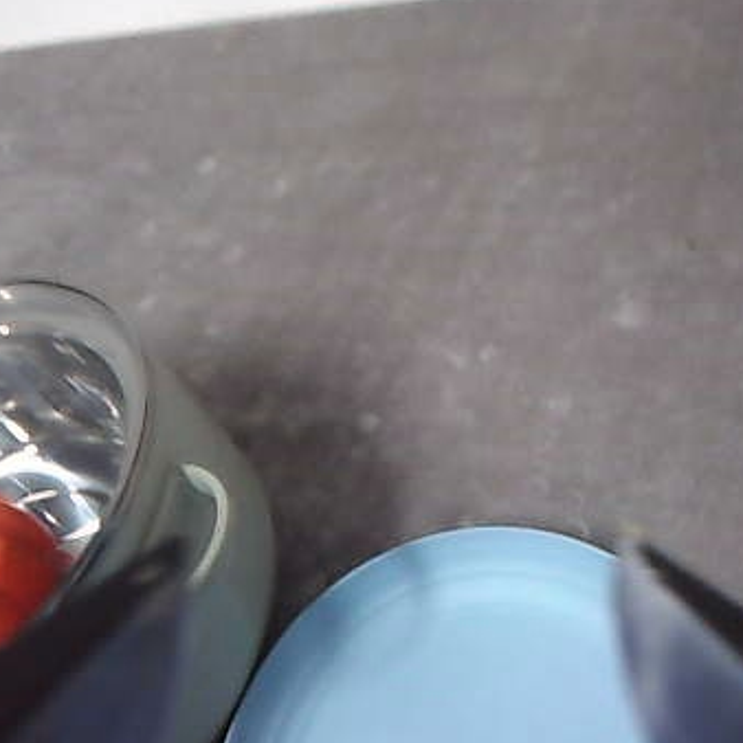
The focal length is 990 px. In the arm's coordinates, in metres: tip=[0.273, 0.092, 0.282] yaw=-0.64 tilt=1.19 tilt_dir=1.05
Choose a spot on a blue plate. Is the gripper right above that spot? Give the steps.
Blue plate: at (453, 706)
Going straight down, the gripper lands: below the image
Offset right in the image ≈ -0.051 m
Offset up in the image ≈ 0.114 m
Image right, in the arm's axes = (cos(yaw), sin(yaw)) = (cos(-0.64), sin(-0.64)) = (0.802, -0.597)
Image up, in the arm's axes = (-sin(yaw), cos(yaw)) = (0.597, 0.802)
Move = offset right × image right + offset up × image up = -0.051 × (0.802, -0.597) + 0.114 × (0.597, 0.802) = (0.027, 0.122) m
Goal = tip + move = (0.273, 0.092) + (0.027, 0.122) = (0.300, 0.214) m
Length of the move = √(0.027² + 0.122²) = 0.125 m
Lined up (within 0.02 m)? 0.125 ≥ 0.02, so no
